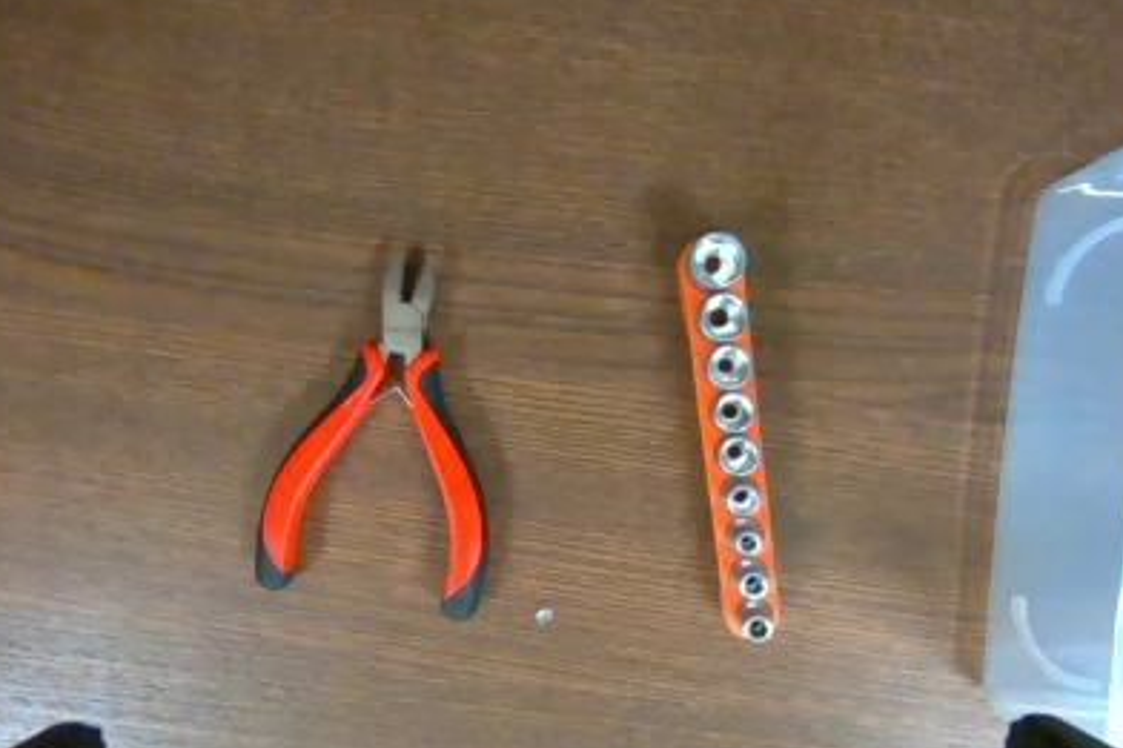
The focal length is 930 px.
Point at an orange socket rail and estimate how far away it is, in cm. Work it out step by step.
Position in the image: (714, 262)
Edge pixels: (708, 236), (748, 638)
Apparent size = sqrt((748 - 708)^2 + (638 - 236)^2) = 404 px
Actual size: about 11.8 cm
Distance = focal length * actual size / apparent size = 930 * 11.8 / 404 = 27.2 cm
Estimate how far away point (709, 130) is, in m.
0.281
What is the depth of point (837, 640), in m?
0.292
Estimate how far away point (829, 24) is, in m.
0.278
